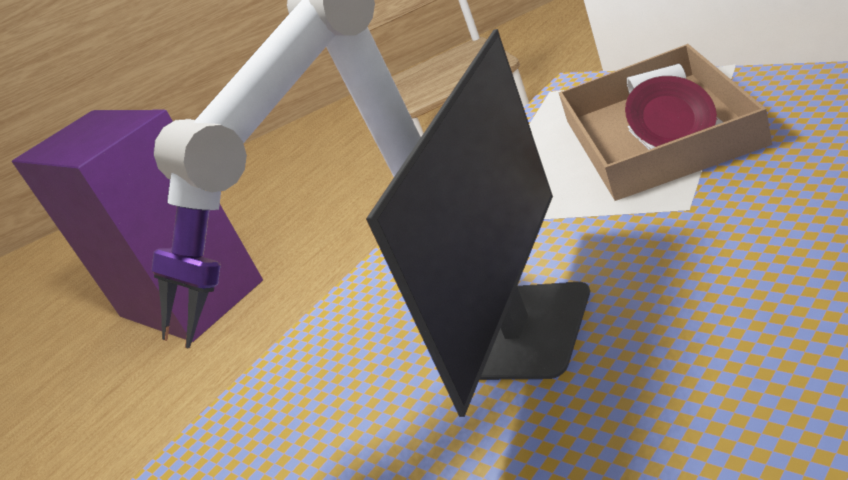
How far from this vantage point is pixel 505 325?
4.279 feet

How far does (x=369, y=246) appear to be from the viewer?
308.0 centimetres

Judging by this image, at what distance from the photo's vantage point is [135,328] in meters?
3.213

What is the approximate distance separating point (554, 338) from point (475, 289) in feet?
0.635

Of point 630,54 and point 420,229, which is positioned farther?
point 630,54

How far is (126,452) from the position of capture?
2.560 metres

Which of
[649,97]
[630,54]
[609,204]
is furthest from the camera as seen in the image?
[630,54]

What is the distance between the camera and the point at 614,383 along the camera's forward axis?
117.1cm

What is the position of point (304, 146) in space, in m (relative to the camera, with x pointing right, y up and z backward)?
(-0.599, 0.468, -4.171)

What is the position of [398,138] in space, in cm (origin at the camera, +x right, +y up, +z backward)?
(-4.0, 16.0, -131.5)

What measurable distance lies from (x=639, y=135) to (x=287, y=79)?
750mm

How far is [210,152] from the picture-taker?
109.4 centimetres

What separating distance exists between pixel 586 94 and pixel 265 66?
3.038ft

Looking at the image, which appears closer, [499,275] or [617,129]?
[499,275]

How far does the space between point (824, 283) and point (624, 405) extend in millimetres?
343

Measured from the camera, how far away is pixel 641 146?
1680mm

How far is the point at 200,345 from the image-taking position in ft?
9.613

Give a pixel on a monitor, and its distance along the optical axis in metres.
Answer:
(478,238), 1.186 metres
